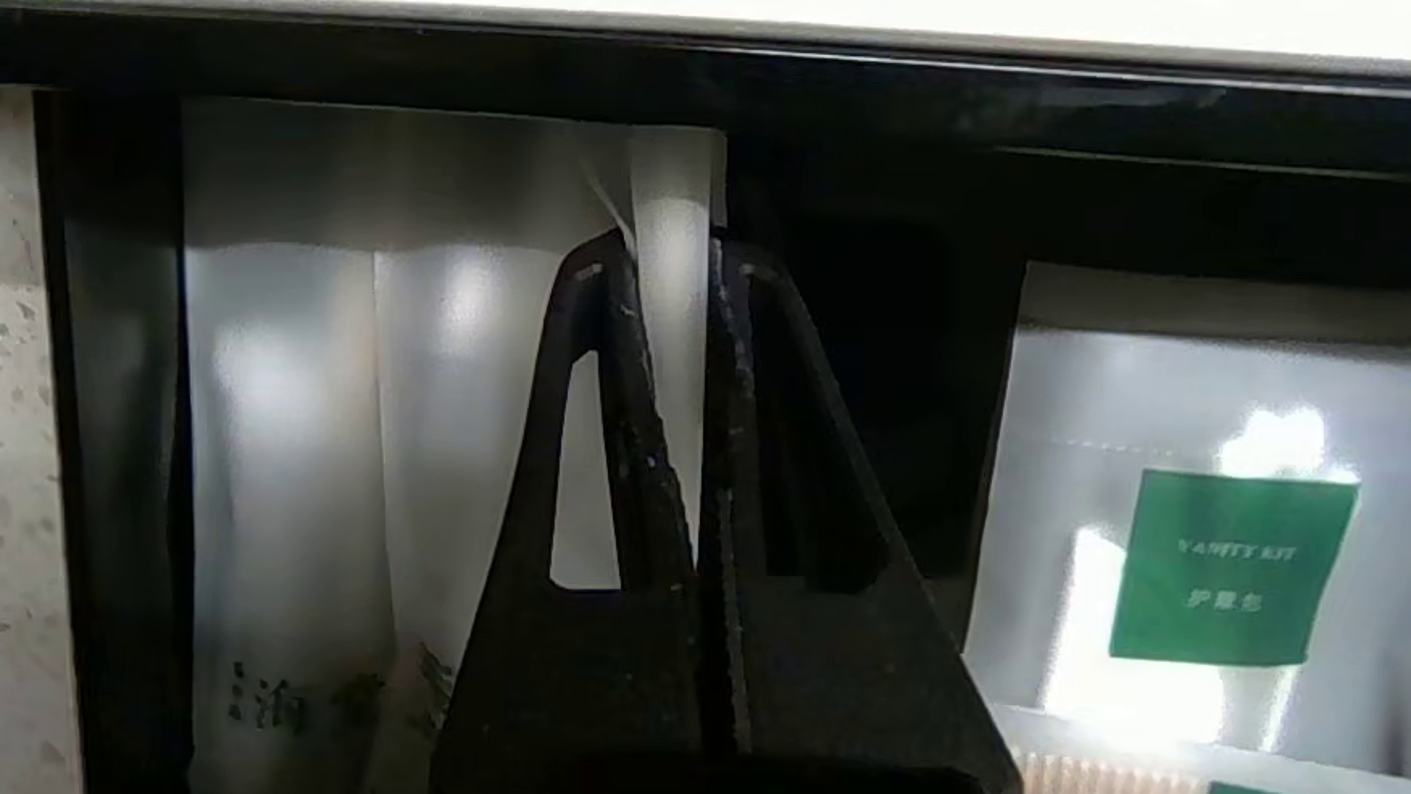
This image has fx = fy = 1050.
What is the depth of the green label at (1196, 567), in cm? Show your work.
True size ~ 2.8 cm
Edge pixels: (1125, 562), (1328, 577)
Apparent size = sqrt((1328 - 1125)**2 + (577 - 562)**2) = 204 px
Distance from the camera = focal length * true size / apparent size = 1050 * 2.8 / 204 = 14.4 cm
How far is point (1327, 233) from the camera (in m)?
0.133
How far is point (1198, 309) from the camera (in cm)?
13.7
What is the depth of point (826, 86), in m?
0.089
